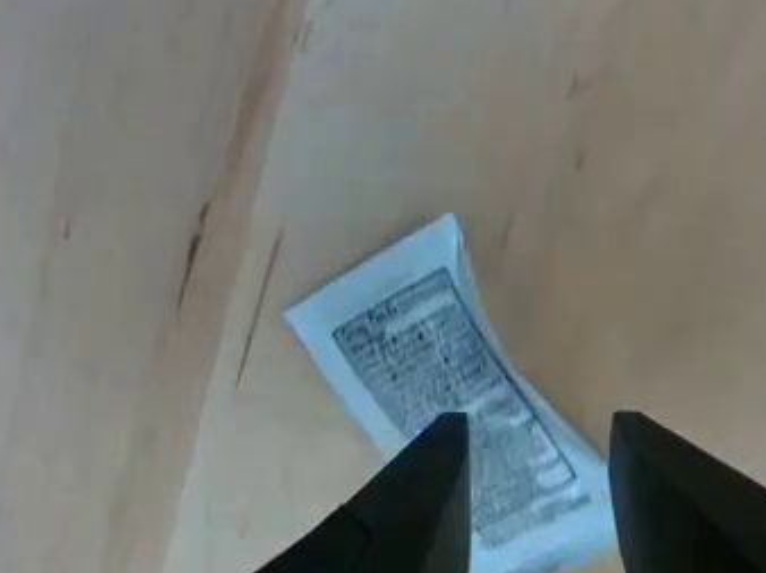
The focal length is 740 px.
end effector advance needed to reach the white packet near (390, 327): 1.6 cm
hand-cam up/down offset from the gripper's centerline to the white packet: up by 1.4 cm
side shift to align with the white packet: left by 2.6 cm
